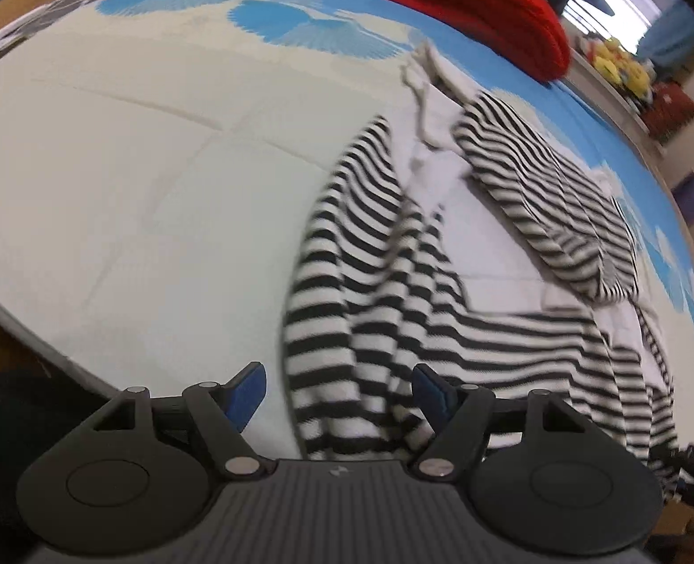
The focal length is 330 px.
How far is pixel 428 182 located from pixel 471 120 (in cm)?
10.4

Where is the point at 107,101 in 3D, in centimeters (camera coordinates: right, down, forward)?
(-22.3, -17.1, 21.2)

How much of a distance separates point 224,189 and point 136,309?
0.099 meters

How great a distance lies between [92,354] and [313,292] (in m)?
0.128

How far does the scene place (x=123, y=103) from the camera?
8.54 inches

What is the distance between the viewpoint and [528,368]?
213 mm

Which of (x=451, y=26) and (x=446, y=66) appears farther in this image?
(x=451, y=26)

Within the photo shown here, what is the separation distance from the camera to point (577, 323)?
0.810ft

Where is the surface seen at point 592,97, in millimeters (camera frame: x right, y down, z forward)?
(1110, -841, 1004)

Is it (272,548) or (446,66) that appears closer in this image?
(272,548)

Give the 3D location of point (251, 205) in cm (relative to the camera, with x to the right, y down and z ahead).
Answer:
(-6.3, -5.1, 20.8)

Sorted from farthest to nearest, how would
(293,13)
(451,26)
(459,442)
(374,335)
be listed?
(451,26)
(293,13)
(374,335)
(459,442)

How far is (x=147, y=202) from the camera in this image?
0.184 m

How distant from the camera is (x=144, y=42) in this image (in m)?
0.265

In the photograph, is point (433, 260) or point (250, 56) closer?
point (433, 260)

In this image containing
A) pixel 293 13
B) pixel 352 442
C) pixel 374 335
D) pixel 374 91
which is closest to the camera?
pixel 352 442

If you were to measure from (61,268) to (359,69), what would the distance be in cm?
36.7

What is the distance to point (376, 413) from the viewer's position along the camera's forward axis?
156mm

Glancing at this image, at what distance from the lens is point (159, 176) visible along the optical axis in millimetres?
196

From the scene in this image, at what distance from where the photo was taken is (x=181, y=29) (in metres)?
0.294

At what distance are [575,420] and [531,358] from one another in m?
0.171

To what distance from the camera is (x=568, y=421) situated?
7.0 centimetres

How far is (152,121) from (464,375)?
307 mm
